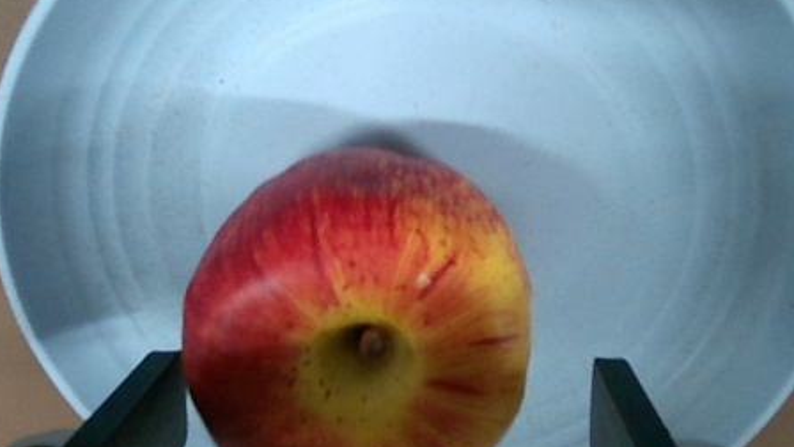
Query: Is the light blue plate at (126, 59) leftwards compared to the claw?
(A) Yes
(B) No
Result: A
